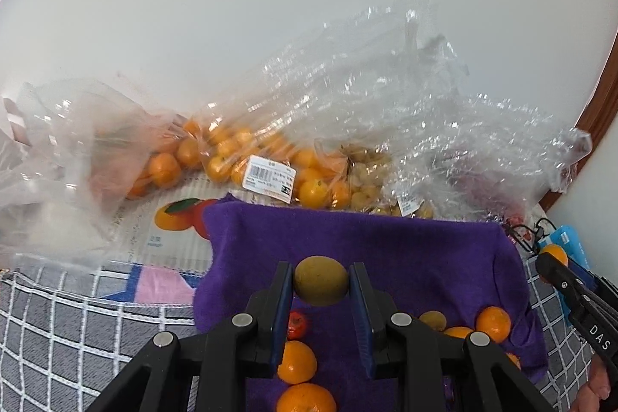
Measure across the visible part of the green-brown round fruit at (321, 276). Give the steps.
Actual size ≈ 2.3 cm
Endpoints: (321, 256), (321, 306)
Apparent size = 306 - 256 = 50 px
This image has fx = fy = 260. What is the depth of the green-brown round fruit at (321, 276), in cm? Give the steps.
Depth = focal length · actual size / apparent size = 260 · 2.3 / 50 = 12.0 cm
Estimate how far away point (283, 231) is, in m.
0.230
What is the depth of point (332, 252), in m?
0.246
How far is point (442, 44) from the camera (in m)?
0.266
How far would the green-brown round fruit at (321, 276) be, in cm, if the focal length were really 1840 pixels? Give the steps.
Depth = focal length · actual size / apparent size = 1840 · 2.3 / 50 = 84.6 cm
